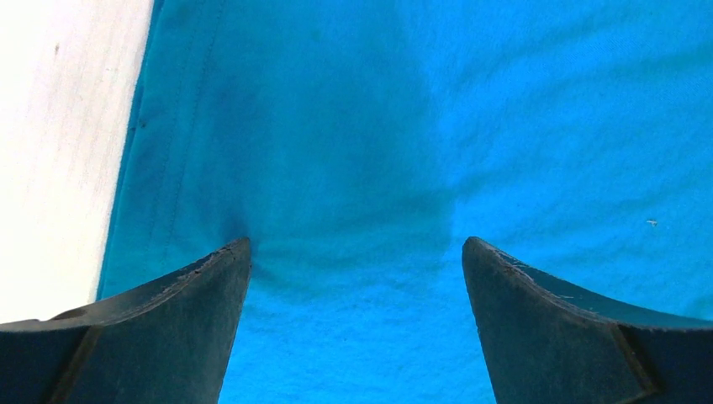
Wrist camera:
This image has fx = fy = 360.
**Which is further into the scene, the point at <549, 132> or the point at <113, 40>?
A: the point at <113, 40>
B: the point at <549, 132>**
B

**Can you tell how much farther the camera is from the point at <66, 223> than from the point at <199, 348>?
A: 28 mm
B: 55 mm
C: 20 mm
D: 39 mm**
D

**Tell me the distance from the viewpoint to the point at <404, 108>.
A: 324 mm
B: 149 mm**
B

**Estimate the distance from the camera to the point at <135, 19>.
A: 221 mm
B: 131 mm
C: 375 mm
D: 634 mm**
B

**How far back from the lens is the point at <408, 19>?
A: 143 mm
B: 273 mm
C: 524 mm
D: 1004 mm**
A

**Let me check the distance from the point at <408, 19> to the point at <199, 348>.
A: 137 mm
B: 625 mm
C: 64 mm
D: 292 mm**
A

